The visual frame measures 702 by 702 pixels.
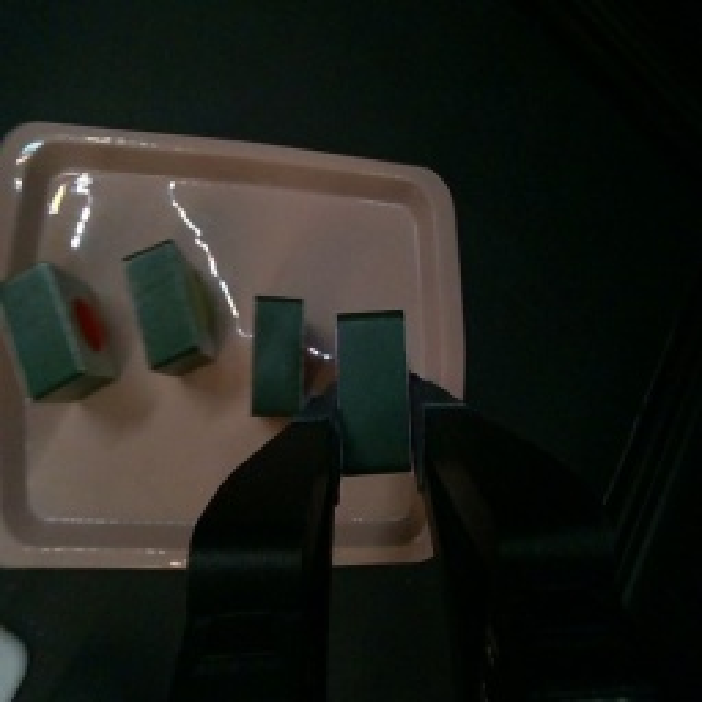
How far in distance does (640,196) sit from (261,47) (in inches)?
8.79

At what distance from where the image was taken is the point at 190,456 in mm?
200

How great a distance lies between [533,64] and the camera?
0.244m

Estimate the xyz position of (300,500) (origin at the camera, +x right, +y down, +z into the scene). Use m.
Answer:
(-0.010, 0.021, 0.080)

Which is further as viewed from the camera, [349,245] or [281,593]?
[349,245]

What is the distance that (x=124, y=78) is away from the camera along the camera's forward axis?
0.208 m

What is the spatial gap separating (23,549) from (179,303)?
0.101 metres

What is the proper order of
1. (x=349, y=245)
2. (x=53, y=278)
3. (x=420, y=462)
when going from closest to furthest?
(x=420, y=462), (x=53, y=278), (x=349, y=245)

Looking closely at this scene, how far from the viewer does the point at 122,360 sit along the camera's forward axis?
0.652 ft

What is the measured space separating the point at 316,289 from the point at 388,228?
0.146ft

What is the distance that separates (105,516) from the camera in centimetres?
19.4

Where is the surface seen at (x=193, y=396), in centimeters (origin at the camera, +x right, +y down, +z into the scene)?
(-7.6, 1.6, 20.2)

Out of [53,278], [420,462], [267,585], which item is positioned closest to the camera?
[267,585]

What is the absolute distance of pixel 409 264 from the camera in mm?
224

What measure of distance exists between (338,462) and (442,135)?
0.542ft

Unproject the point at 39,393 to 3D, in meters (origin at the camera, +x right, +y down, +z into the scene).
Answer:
(-0.123, 0.012, 0.167)

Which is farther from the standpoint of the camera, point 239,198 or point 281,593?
point 239,198

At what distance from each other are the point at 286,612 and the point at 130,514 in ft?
0.515

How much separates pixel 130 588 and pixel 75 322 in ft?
0.307

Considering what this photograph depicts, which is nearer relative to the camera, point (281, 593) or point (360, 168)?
point (281, 593)

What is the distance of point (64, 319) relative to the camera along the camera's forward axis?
0.169 m

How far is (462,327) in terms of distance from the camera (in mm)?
221

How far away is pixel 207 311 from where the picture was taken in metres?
0.202
